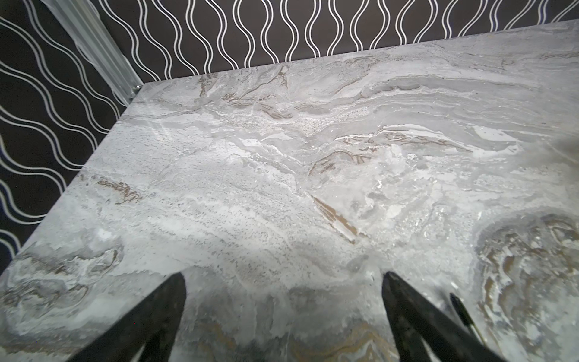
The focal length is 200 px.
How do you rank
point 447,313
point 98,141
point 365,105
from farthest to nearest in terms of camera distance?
point 98,141, point 365,105, point 447,313

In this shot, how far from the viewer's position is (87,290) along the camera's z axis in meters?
0.156

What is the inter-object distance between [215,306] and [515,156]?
0.929 feet

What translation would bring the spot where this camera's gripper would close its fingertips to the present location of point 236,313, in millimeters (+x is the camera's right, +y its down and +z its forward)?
(-33, 36, 41)

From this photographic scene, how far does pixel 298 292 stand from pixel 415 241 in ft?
0.306

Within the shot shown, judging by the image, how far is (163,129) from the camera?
0.278 m

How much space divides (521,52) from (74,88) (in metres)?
0.691

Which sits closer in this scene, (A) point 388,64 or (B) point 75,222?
(B) point 75,222

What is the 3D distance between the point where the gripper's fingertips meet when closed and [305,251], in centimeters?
6.3

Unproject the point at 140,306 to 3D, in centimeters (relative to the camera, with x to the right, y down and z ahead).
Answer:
(-5.2, 4.4, 7.2)

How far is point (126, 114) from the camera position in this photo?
1.030ft

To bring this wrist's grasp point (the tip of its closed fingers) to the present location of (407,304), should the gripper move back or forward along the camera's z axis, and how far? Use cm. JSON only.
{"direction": "back", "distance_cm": 1.8}

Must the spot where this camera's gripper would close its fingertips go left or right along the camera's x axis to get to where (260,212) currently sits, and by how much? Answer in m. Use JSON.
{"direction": "left", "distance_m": 0.023}

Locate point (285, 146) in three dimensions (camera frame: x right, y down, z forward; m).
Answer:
(-0.002, -0.029, 0.230)

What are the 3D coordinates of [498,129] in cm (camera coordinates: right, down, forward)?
(22.0, -4.3, 20.9)

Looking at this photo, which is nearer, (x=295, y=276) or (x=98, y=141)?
(x=295, y=276)

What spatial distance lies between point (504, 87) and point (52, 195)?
59.5 cm

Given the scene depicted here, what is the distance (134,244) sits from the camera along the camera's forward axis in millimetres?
175

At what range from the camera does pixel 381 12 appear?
35.7 cm

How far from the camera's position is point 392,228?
159 millimetres

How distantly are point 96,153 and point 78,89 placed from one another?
157 mm

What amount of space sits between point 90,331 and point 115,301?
1.9 cm

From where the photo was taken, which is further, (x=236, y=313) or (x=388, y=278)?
(x=236, y=313)

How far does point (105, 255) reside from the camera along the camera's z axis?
17.3 cm

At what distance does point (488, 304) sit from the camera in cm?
12.4

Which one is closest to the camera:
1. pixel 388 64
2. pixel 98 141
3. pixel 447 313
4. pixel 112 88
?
pixel 447 313

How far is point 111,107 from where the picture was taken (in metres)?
0.387
